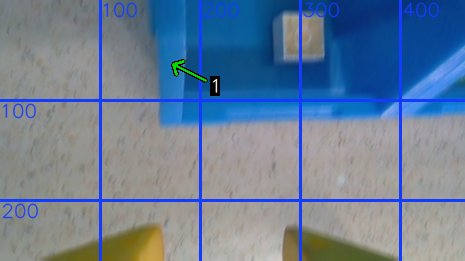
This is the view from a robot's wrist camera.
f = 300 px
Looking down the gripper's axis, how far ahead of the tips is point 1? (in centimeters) approx. 5.6 centimetres
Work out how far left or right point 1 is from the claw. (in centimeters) left: 2.1 centimetres
